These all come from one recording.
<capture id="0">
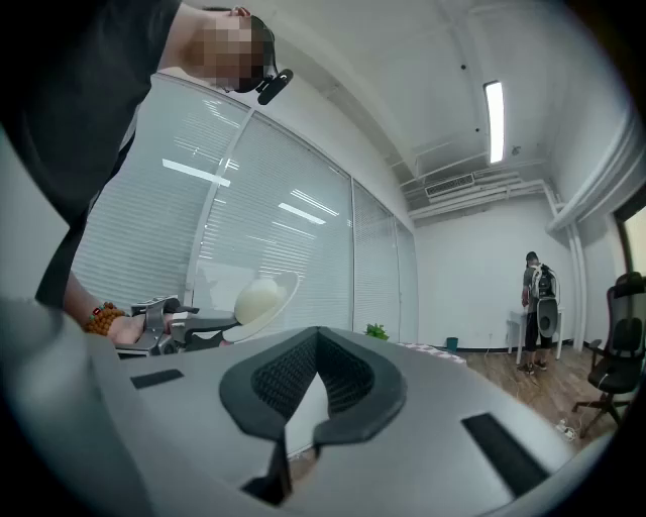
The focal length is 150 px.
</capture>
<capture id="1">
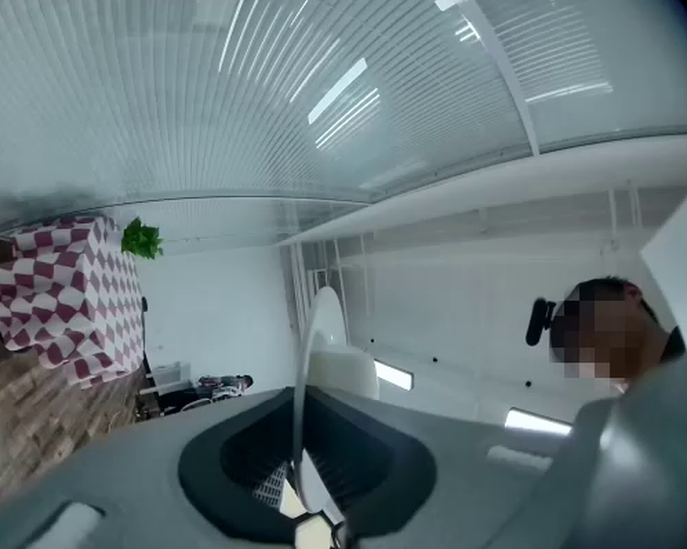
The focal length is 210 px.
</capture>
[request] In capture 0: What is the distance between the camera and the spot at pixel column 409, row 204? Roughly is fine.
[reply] 3.1m.
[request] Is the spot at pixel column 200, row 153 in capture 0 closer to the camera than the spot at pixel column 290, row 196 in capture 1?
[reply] Yes.
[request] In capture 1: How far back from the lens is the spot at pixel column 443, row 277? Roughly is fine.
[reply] 2.4m.
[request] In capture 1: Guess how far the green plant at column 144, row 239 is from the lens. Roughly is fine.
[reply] 0.6m.
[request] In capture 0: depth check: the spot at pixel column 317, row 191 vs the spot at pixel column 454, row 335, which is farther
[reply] The spot at pixel column 454, row 335.
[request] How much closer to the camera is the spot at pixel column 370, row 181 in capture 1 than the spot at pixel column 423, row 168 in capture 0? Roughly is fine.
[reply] 1.2m.
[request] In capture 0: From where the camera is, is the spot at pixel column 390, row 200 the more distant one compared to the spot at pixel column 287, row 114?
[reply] Yes.
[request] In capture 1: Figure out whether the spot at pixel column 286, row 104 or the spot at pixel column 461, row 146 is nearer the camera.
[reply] The spot at pixel column 286, row 104.
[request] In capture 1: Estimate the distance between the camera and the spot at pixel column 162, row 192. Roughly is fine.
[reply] 0.7m.
